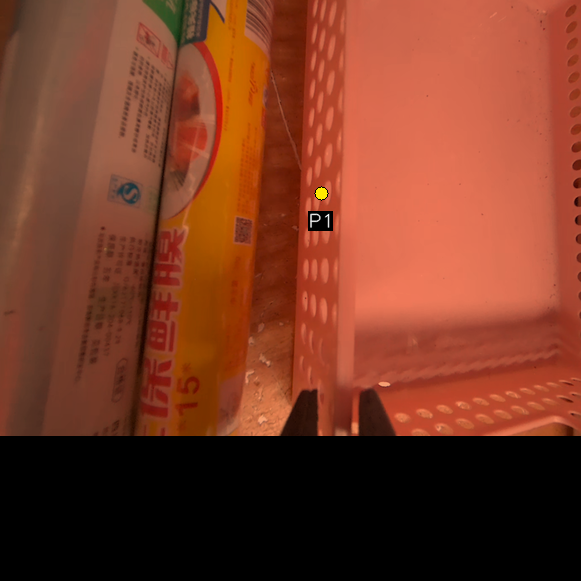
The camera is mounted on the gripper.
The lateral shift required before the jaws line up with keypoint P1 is 0.005 m left.
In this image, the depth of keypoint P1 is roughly 0.119 m.
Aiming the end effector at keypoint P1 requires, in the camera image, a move up.
